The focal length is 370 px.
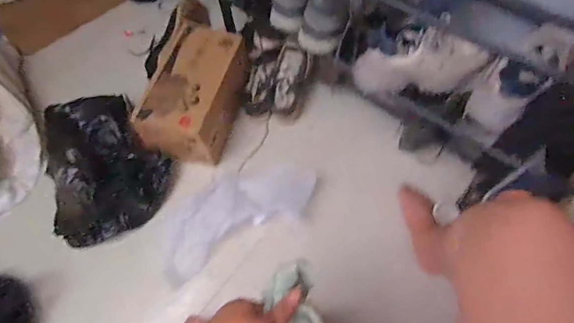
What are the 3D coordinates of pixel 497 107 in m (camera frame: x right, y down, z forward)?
(0.373, -0.097, 0.640)

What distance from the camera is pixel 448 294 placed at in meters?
0.74

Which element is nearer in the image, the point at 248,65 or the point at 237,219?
the point at 237,219

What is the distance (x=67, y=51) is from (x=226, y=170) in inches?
23.14

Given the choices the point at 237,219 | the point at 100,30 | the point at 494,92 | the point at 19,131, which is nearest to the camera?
the point at 494,92

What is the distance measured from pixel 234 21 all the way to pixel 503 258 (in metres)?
0.83

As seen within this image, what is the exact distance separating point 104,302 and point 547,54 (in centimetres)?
106.9

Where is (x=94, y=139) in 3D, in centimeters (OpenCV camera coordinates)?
(-45.1, -5.1, 90.7)

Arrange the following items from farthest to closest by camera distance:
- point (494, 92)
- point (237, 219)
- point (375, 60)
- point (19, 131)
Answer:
point (19, 131), point (237, 219), point (375, 60), point (494, 92)

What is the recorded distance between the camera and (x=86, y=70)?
1.11 meters

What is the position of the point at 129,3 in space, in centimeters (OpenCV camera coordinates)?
(-48.9, -49.1, 120.6)

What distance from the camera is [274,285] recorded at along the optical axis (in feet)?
1.41

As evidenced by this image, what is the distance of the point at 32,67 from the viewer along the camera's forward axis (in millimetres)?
1088

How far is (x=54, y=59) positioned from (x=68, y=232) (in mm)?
508

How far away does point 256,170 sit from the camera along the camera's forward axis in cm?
98.4

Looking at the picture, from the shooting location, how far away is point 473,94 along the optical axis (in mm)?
666

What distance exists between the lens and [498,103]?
0.64 meters

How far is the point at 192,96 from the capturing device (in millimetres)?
867

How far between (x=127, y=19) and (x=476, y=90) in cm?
103.1

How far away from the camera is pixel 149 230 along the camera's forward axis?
0.91 m

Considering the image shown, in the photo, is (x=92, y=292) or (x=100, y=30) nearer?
(x=92, y=292)

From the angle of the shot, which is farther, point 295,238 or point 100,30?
point 100,30

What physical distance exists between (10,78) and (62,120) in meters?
0.26
